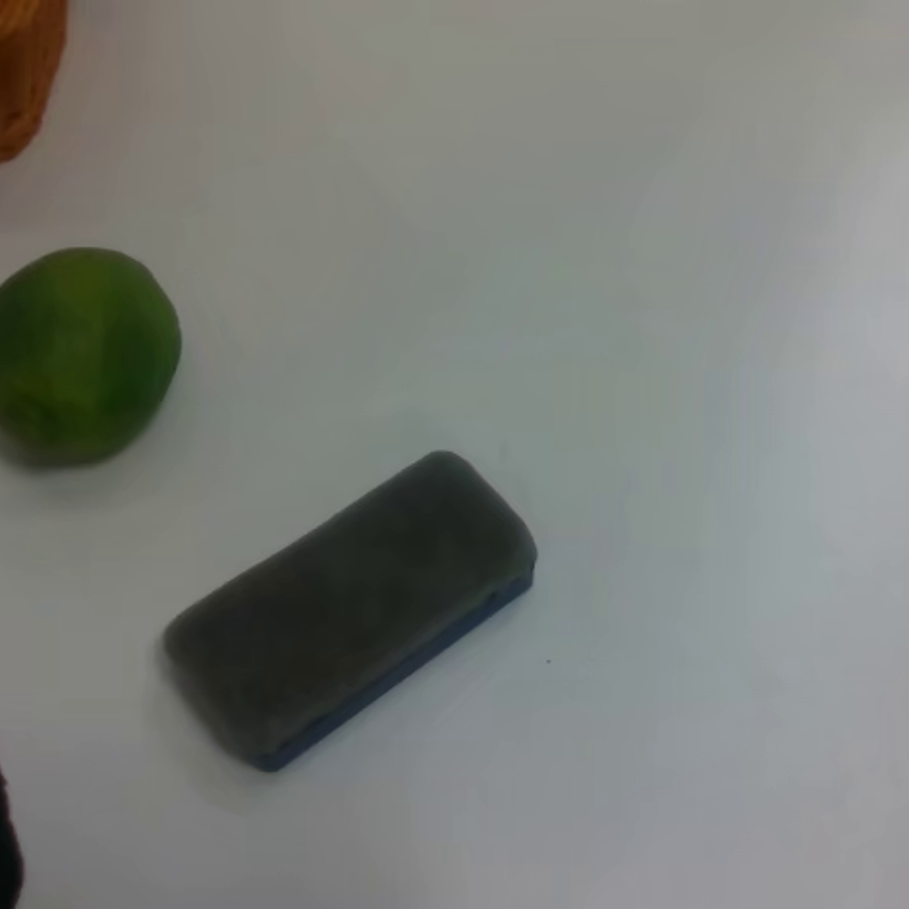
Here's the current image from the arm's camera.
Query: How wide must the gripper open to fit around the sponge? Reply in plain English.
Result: Probably around 47mm.
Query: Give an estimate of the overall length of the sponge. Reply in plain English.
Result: 97mm end to end.
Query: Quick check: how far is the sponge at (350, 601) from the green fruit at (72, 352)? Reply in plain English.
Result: It comes to 98mm.
